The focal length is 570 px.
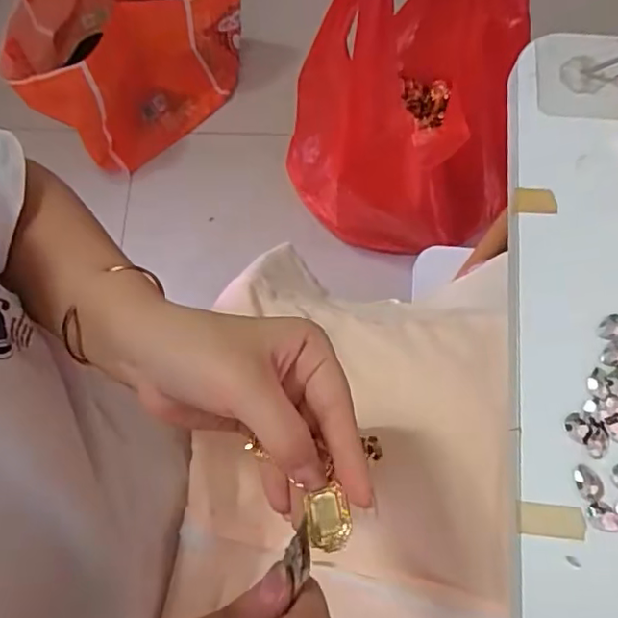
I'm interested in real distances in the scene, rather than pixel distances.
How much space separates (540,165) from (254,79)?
753mm

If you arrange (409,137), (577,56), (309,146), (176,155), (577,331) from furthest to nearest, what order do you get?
(176,155), (309,146), (409,137), (577,56), (577,331)

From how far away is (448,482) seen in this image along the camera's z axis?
356 mm

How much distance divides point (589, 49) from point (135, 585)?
42.8 centimetres

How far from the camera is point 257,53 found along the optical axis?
3.289 feet

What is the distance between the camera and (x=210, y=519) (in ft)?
1.199

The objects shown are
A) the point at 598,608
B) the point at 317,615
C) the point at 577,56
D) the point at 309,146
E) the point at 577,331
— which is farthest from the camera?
the point at 309,146

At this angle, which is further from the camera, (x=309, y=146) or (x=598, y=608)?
(x=309, y=146)

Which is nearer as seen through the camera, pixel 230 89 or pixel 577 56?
pixel 577 56

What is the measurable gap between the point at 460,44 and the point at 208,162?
44.2 cm

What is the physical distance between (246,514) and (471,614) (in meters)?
0.145

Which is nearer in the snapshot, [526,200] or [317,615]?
[317,615]

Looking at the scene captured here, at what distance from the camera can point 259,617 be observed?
0.210 m

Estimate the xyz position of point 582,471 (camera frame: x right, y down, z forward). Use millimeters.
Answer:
(140, 83, 293)

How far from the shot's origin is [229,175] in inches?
36.63

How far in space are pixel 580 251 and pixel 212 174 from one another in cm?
71.4

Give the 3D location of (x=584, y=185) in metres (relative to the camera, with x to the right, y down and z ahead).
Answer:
(0.162, -0.073, 0.338)

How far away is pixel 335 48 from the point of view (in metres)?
0.690

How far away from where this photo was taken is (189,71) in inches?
36.31

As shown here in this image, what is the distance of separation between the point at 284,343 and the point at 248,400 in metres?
0.037

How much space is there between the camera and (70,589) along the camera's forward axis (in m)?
0.285

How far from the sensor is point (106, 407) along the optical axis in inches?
13.74

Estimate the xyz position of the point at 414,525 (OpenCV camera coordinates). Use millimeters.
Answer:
(66, 136, 359)
